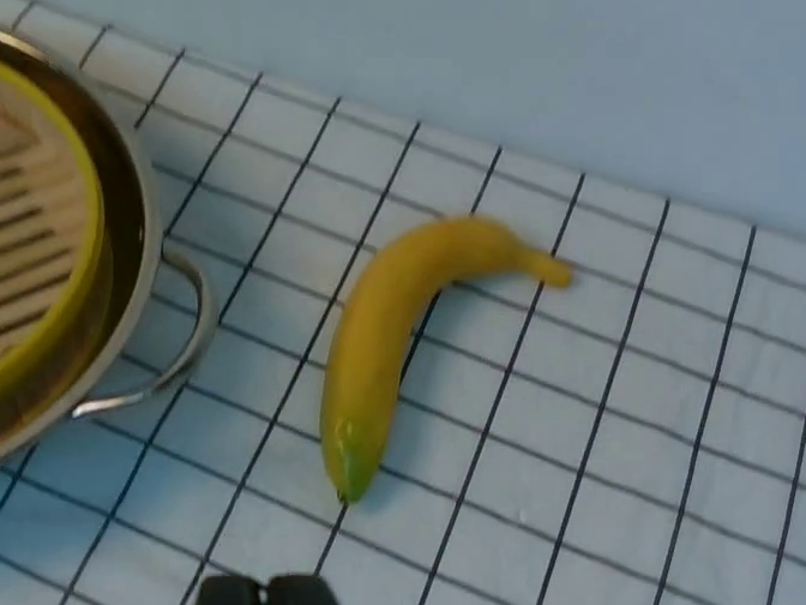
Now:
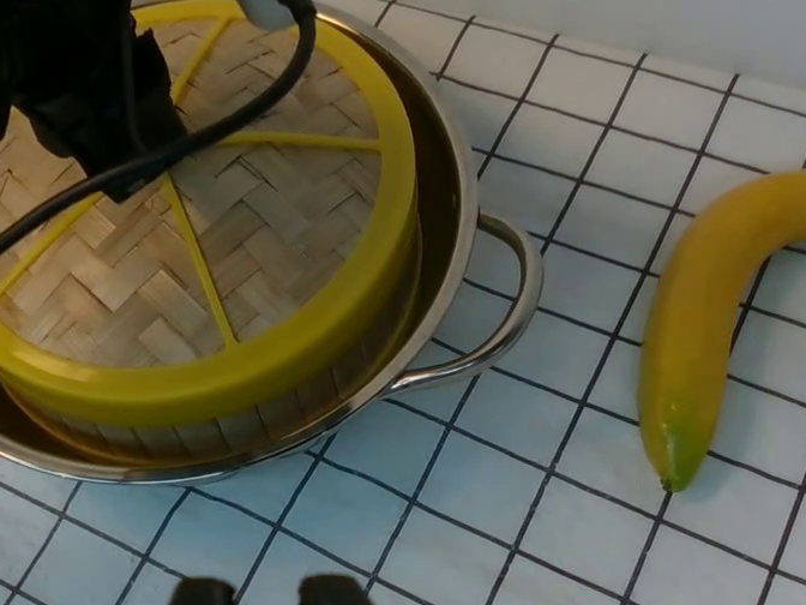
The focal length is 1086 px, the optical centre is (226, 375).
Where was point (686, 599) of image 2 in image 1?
[357, 602]
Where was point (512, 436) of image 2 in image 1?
[207, 453]
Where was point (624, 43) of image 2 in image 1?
[321, 87]
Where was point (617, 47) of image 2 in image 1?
[315, 90]
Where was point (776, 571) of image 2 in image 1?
[435, 575]
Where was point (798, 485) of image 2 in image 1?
[456, 497]
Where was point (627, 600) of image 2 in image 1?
out of view
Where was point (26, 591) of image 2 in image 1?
out of view
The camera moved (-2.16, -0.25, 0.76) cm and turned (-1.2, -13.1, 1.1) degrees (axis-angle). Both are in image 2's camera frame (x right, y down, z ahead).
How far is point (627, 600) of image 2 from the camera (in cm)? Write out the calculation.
In image 1: out of view, so can't triangulate
Depth by eye ≈ 45.5 cm
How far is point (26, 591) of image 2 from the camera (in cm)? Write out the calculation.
In image 1: out of view, so can't triangulate
Depth by eye ≈ 49.9 cm
